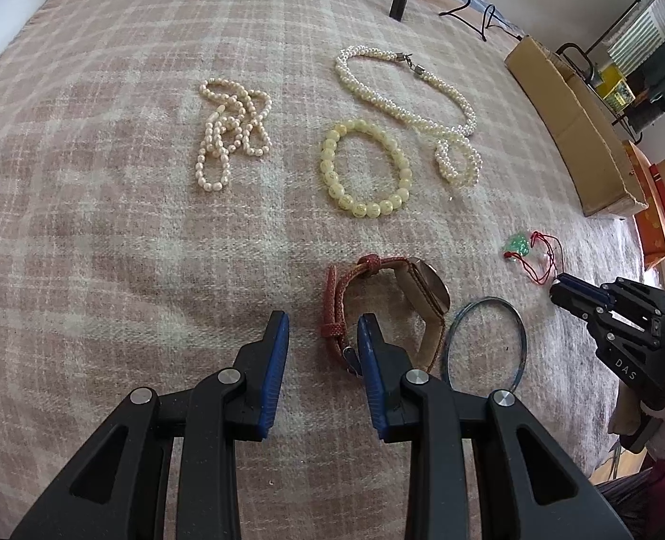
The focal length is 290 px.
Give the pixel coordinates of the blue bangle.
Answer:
[484, 346]

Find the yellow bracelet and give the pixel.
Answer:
(365,168)

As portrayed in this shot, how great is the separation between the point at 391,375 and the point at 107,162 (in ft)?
0.531

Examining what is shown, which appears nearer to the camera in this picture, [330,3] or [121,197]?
[121,197]

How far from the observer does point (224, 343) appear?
4.49 inches

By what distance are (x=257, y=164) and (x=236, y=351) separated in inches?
3.56

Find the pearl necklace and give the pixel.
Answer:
(408,99)

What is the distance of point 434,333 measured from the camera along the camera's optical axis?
127 millimetres

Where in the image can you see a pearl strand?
[229,132]

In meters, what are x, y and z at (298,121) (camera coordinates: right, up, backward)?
(-0.019, 0.084, -0.151)

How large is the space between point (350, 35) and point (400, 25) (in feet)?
0.297

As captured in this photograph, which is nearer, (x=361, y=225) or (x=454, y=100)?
(x=361, y=225)

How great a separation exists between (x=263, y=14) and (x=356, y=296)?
24.1 cm

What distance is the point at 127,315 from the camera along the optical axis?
102 millimetres

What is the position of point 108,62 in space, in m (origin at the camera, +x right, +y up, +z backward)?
(-0.158, 0.143, -0.121)

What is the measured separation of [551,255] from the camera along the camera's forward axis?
0.625 ft

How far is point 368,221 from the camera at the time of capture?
0.484ft

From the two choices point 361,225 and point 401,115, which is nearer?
point 361,225

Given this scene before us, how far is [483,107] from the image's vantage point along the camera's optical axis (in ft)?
0.713

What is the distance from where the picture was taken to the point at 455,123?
19.5cm

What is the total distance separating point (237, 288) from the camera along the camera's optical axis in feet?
0.396

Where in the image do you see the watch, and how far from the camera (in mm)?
(387, 299), 140 mm
